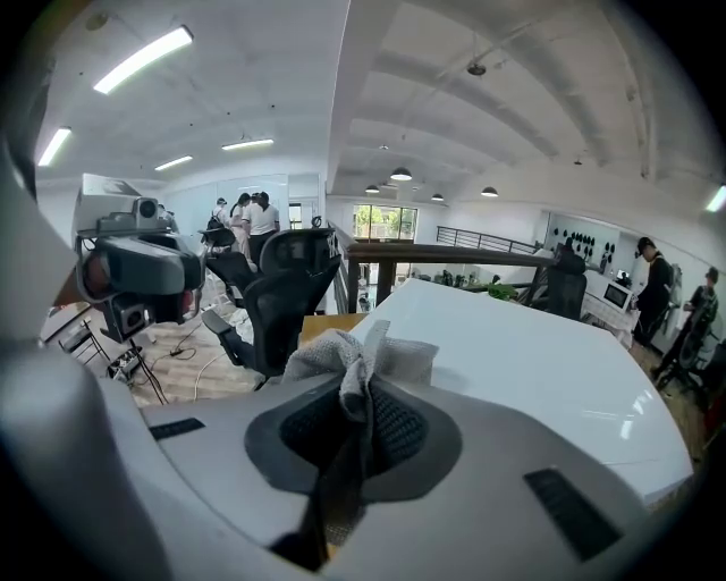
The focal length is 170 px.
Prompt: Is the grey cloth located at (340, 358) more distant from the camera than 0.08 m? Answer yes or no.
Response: yes

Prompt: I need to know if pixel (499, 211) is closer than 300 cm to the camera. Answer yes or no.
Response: no

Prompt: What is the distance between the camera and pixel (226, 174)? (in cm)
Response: about 356.0 cm

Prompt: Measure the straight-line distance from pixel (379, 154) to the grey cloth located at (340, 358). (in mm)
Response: about 6100 mm

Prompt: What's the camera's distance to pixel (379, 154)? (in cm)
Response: about 449.9 cm

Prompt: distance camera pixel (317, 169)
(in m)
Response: about 4.176 m

